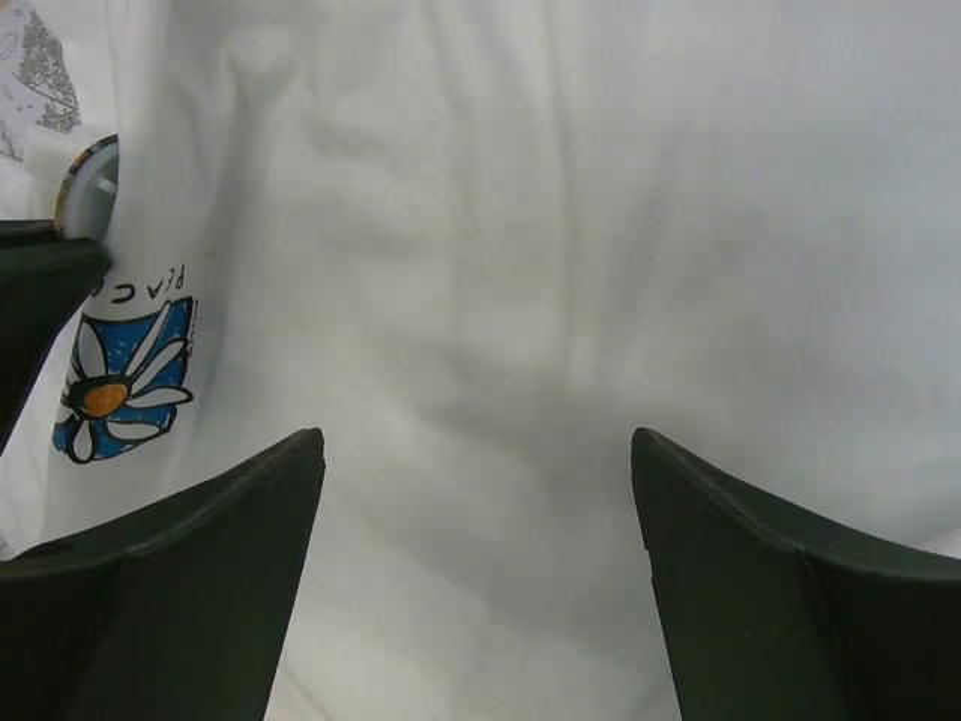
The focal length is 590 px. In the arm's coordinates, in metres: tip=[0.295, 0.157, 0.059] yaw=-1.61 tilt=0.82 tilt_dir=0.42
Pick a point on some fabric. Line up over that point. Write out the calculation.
Fabric: pixel (491, 236)
Going straight down, the gripper lands at: (537, 407)
Gap right in the image ≈ -0.015 m
Gap up in the image ≈ 0.053 m
Image right, in the arm's axes = (cos(yaw), sin(yaw)) = (cos(-1.61), sin(-1.61)) = (-0.039, -0.999)
Image up, in the arm's axes = (-sin(yaw), cos(yaw)) = (0.999, -0.039)
Move = gap right * image right + gap up * image up = -0.015 * (-0.039, -0.999) + 0.053 * (0.999, -0.039) = (0.054, 0.013) m
New position = tip + move = (0.295, 0.157) + (0.054, 0.013) = (0.349, 0.170) m
Distance to move = sqrt(0.054^2 + 0.013^2) = 0.056 m
Lined up already (within 0.02 m)? 0.056 >= 0.02, so no
